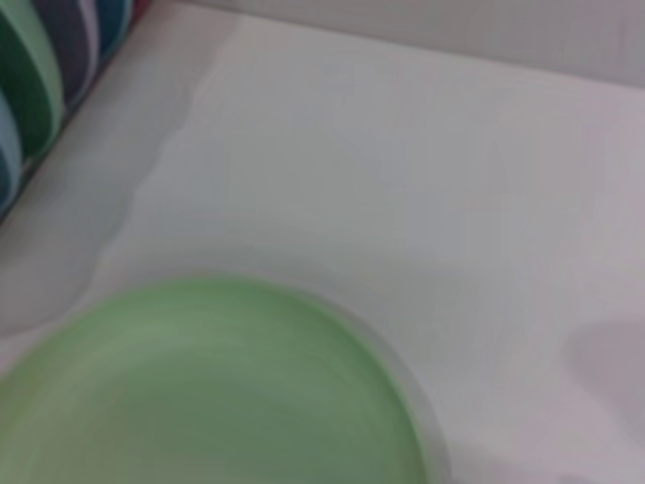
1. Is point (554, 429) farther from the camera than point (621, 187), or is it the other way around? Tell me briefly.
I think point (621, 187).
2. Say which is more distant from the camera: point (346, 207) or point (135, 457). Tell me briefly.
I think point (346, 207).
3. Distance between point (135, 457) and point (130, 435) please
Tell me briefly.
Just about 0.4 inches.
4. What's the depth of point (130, 435) in this frame? Tell me briefly.
10.4 inches.
